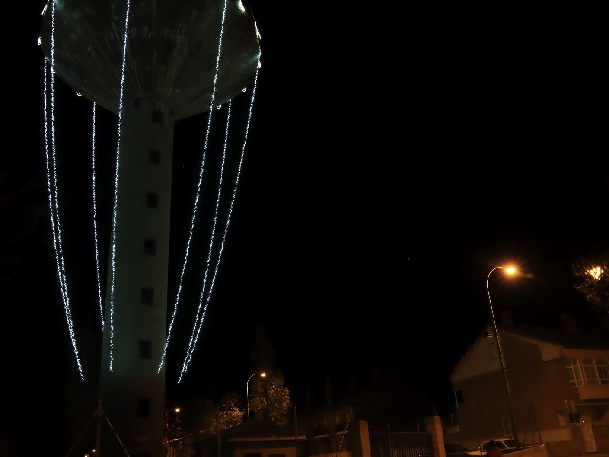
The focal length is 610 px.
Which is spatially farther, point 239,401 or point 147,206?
point 239,401

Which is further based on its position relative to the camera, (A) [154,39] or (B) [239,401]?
(B) [239,401]

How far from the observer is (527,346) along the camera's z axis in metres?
44.8

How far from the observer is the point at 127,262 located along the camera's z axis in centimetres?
3003

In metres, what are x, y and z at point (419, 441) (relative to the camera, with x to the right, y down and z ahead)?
(3.57, 6.62, 19.03)

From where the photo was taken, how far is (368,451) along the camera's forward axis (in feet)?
57.2

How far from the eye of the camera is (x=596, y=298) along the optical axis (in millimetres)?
19976

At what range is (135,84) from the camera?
109 feet

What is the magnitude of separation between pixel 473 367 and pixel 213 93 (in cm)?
3132

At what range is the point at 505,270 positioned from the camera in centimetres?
2598

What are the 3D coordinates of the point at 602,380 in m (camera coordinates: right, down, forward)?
(21.00, 10.69, 43.38)

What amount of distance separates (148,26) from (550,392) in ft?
114

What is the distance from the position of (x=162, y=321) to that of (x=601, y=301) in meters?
19.6

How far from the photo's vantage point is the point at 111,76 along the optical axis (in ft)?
107

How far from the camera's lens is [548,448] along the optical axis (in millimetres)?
34130

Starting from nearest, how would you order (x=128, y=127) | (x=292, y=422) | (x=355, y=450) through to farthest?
(x=355, y=450), (x=128, y=127), (x=292, y=422)

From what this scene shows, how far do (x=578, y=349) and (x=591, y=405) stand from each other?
12.1 ft

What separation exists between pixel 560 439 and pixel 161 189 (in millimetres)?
29654

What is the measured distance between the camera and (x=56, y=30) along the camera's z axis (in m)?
31.6

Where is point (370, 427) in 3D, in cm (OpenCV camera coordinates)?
(715, 2161, 6628)

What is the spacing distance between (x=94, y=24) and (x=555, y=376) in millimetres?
36329

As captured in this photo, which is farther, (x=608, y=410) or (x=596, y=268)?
(x=608, y=410)

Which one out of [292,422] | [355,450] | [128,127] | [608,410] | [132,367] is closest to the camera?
[355,450]
